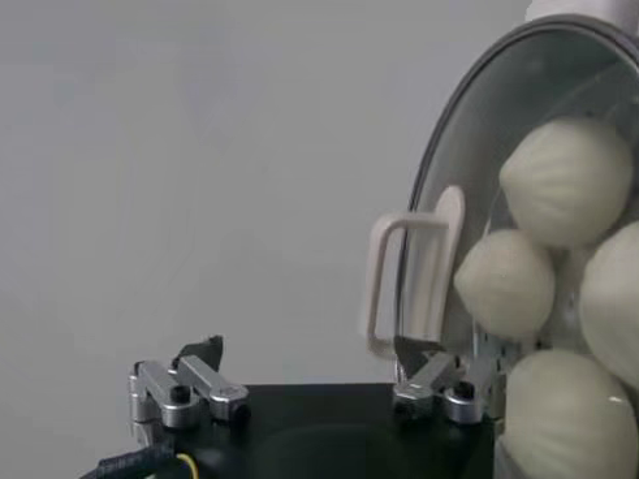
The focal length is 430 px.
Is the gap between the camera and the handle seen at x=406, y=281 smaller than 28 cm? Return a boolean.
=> False
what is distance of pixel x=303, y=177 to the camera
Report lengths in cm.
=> 57.2 cm, roughly.
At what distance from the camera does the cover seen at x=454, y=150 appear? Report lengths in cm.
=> The depth is 33.5 cm.
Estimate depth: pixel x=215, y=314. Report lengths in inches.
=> The depth is 22.8 in.
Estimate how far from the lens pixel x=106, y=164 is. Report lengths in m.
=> Roughly 0.550 m from the viewpoint.
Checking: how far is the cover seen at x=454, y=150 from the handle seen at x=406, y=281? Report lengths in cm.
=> I'd say 11.8 cm.
